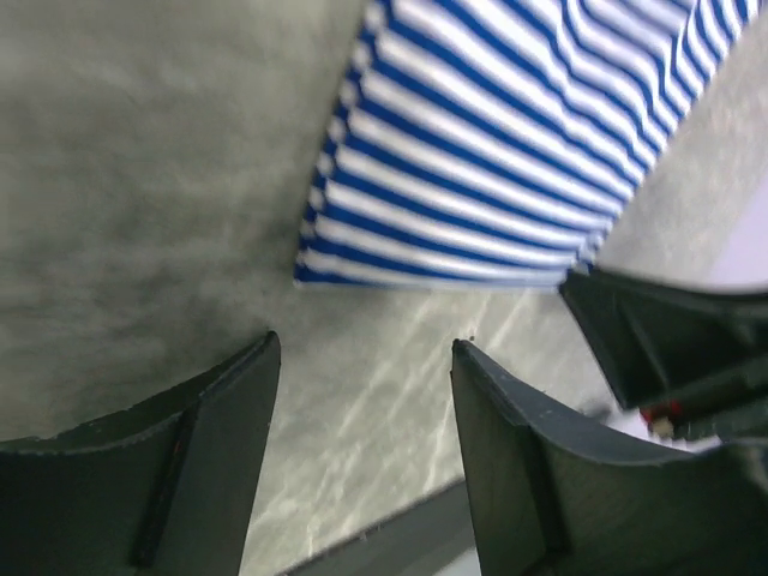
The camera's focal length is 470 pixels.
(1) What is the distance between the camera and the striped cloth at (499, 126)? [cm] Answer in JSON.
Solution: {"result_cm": 14.2}
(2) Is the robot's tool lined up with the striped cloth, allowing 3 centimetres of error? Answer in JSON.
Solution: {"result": false}
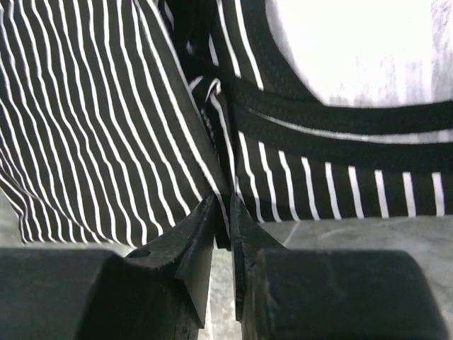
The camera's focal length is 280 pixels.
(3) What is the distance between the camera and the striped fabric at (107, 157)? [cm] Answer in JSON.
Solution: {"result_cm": 16.5}
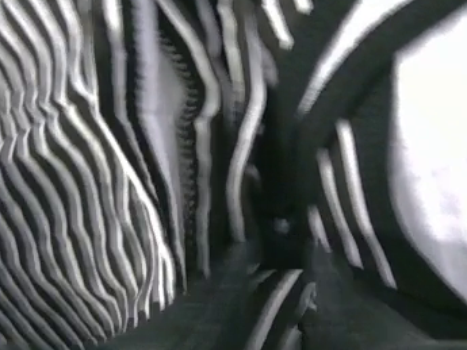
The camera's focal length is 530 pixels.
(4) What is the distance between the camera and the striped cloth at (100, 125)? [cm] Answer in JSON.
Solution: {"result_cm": 20.4}
